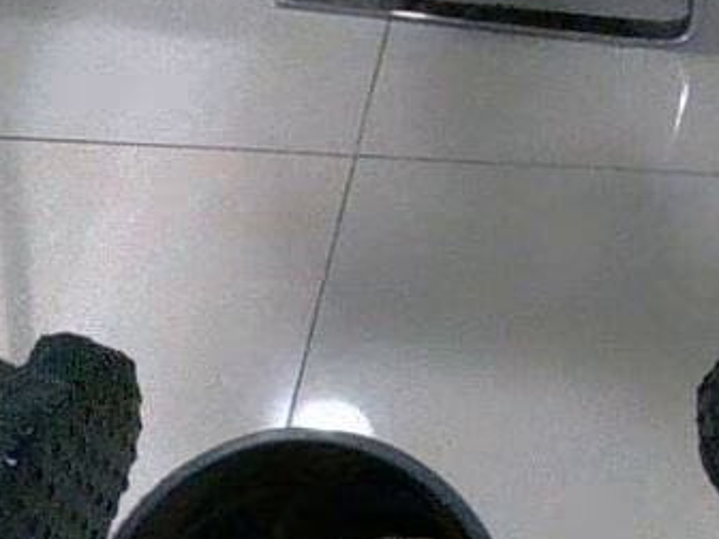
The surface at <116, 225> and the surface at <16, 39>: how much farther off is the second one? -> The gap is 160mm.
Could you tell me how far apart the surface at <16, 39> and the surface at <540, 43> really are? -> 637mm
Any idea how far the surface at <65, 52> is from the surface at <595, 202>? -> About 650mm.
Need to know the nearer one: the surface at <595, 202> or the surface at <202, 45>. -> That's the surface at <595, 202>.
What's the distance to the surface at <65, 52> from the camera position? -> Around 1043mm.
